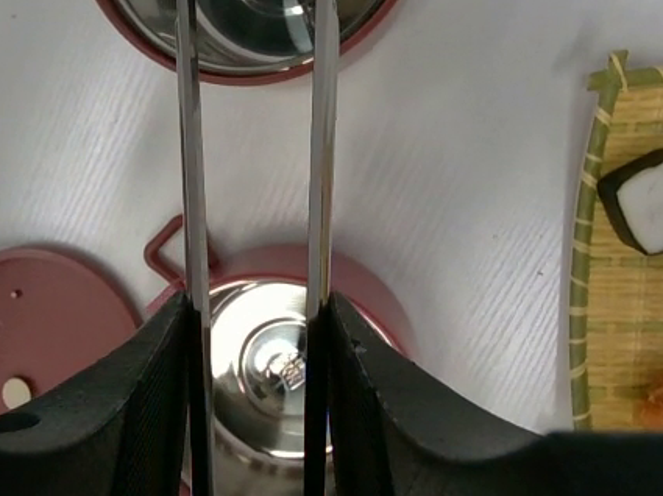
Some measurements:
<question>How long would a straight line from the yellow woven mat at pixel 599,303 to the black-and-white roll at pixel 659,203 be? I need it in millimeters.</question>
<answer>61 millimetres.</answer>
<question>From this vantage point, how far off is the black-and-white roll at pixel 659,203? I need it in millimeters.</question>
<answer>293 millimetres.</answer>
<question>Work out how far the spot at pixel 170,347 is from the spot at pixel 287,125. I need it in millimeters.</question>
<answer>240 millimetres.</answer>
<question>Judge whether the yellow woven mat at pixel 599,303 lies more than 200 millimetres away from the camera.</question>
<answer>Yes.</answer>
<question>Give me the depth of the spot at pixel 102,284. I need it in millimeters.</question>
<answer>351 millimetres.</answer>
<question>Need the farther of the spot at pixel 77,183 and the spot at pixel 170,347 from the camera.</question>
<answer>The spot at pixel 77,183.</answer>
